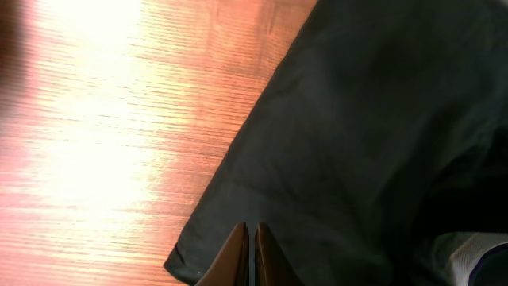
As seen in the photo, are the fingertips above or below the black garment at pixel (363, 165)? below
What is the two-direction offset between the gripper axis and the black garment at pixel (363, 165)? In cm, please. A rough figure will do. 10 cm right / 4 cm down
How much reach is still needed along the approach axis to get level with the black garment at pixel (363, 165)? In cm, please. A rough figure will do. about 12 cm
